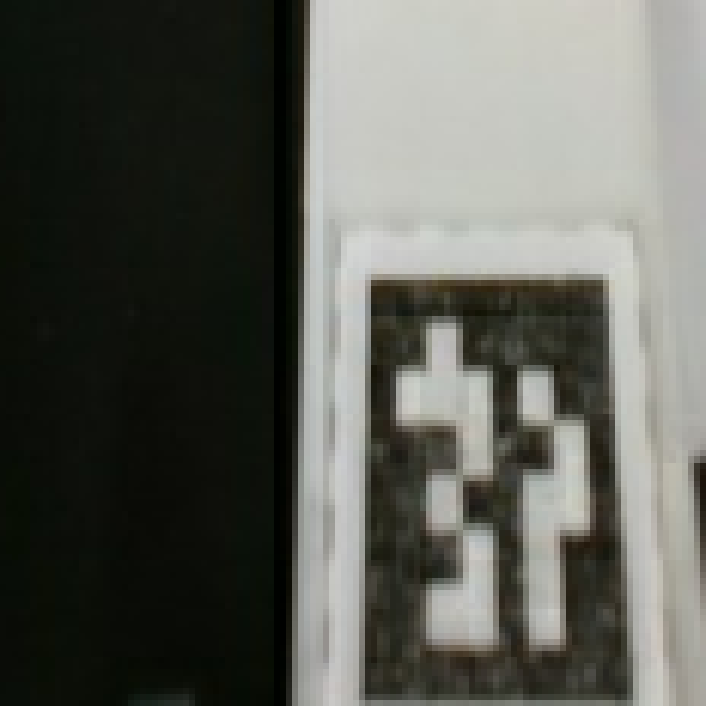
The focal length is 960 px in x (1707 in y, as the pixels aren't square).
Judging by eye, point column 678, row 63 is 4.8 inches from the camera.
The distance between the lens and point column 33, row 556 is 4.2 inches.
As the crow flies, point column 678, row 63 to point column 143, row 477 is 2.9 inches.
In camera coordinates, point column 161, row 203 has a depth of 4.6 inches.
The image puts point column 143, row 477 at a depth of 4.3 inches.
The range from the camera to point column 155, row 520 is 4.2 inches.
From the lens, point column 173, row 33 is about 4.9 inches away.
